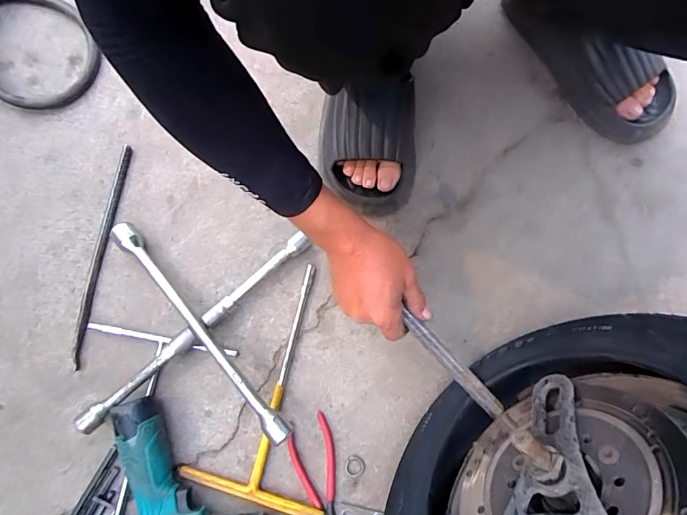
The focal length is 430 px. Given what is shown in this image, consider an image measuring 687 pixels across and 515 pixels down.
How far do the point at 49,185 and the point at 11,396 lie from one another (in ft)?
0.918

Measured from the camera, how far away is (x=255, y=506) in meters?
0.499

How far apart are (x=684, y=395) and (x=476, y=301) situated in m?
0.230

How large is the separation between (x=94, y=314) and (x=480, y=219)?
20.26 inches

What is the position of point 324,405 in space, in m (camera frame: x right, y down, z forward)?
(-0.024, 0.181, 0.521)

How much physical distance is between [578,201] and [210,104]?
1.544 feet

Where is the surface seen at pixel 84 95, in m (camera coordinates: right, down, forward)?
(-0.376, -0.235, 0.618)

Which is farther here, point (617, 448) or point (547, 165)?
point (547, 165)

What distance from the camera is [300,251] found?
0.550 metres

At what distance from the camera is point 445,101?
23.55 inches

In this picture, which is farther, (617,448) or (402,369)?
(402,369)

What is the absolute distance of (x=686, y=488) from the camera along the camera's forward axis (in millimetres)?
263

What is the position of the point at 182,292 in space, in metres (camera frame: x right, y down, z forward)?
(-0.209, 0.046, 0.554)

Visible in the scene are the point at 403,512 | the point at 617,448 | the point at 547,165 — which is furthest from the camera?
the point at 547,165

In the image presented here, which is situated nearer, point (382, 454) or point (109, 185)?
point (382, 454)

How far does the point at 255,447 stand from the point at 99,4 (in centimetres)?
46.3

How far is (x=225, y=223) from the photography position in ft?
1.889

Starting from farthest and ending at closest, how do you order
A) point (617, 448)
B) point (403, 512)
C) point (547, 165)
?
point (547, 165)
point (403, 512)
point (617, 448)

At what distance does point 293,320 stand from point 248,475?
18.8 cm

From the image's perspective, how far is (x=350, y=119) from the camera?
1.751ft

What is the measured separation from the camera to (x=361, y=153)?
1.740ft

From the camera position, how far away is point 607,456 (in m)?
0.309

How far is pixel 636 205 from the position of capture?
55.5 centimetres
